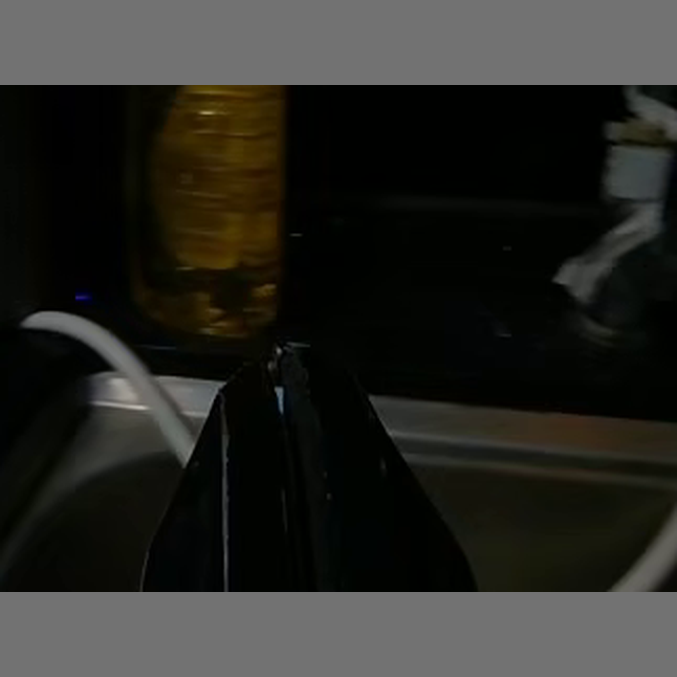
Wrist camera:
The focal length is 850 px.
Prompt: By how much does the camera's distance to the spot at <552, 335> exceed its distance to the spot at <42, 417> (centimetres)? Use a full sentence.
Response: Relative to the camera, the spot at <552, 335> is deeper than the spot at <42, 417> by 6.5 cm.

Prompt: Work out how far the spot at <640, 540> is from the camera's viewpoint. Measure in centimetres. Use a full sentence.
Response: The z-distance from the camera to the spot at <640, 540> is 41.7 cm.

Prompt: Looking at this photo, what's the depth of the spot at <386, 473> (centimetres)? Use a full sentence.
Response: From the lens, the spot at <386, 473> is about 8.6 cm away.

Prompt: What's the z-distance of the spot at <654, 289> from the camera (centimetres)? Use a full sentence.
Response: The photo places the spot at <654, 289> at a depth of 39.9 cm.

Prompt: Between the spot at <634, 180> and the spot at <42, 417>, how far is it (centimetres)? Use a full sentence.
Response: From the spot at <42, 417> to the spot at <634, 180> it is 29.2 cm.

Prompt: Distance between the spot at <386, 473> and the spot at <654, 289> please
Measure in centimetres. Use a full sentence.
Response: Taking depth into account, the spot at <386, 473> and the spot at <654, 289> are 34.3 cm apart.

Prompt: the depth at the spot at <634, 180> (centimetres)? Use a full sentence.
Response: Relative to the camera, the spot at <634, 180> sits at a depth of 40.6 cm.

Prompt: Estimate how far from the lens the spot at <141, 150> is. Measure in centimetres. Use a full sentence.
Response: The camera sees the spot at <141, 150> at a depth of 42.8 cm.

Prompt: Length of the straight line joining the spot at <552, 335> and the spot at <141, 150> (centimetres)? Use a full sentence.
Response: Going straight from the spot at <552, 335> to the spot at <141, 150> covers 23.0 cm.

